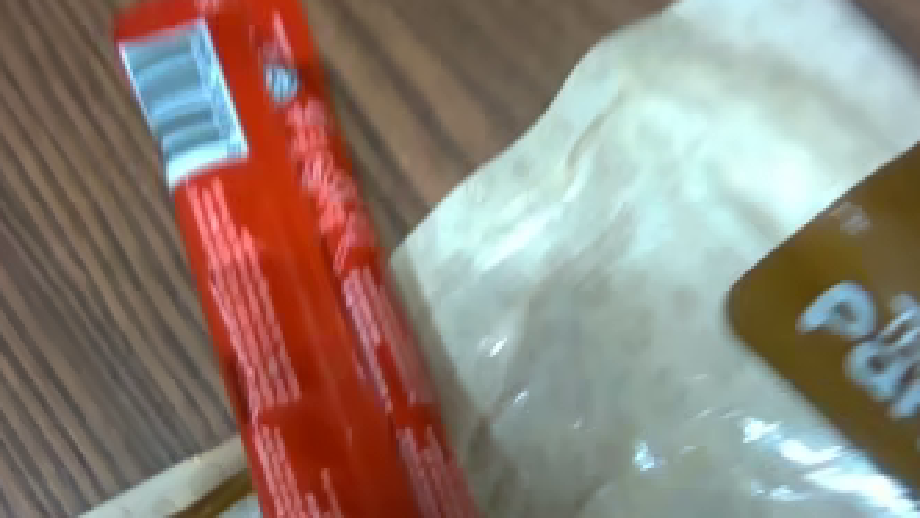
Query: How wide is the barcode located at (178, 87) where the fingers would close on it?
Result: approximately 0.014 meters
